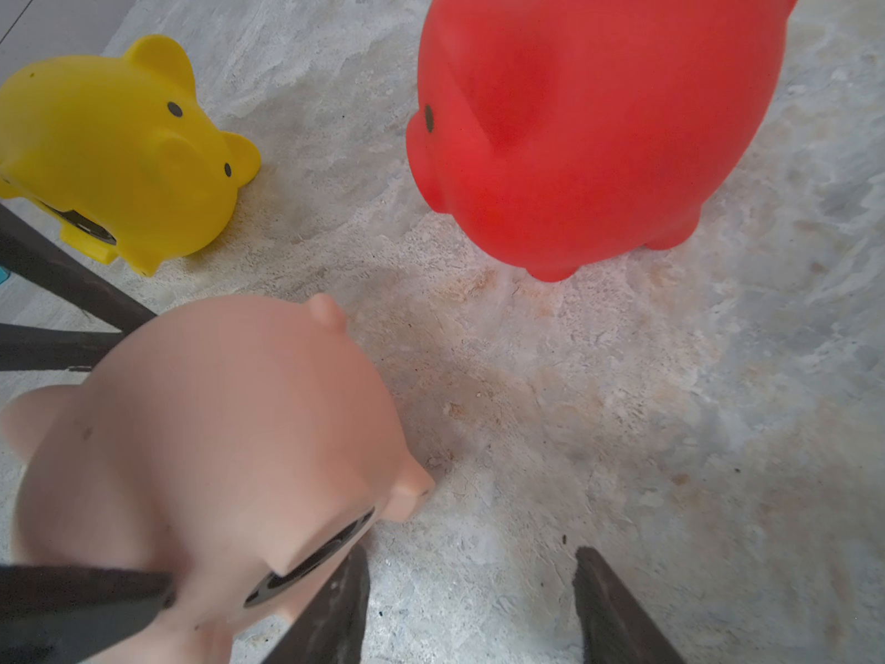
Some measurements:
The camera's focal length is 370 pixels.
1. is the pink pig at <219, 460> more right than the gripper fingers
No
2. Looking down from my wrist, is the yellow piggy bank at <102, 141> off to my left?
Yes
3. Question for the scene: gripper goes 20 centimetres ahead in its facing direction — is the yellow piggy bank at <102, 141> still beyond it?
No
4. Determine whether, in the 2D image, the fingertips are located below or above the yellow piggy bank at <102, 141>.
Below
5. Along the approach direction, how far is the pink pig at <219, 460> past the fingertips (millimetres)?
14 millimetres
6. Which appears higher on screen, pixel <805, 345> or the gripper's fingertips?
Pixel <805, 345>
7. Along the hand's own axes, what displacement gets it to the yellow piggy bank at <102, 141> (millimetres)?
Left by 194 millimetres, up by 93 millimetres and forward by 156 millimetres
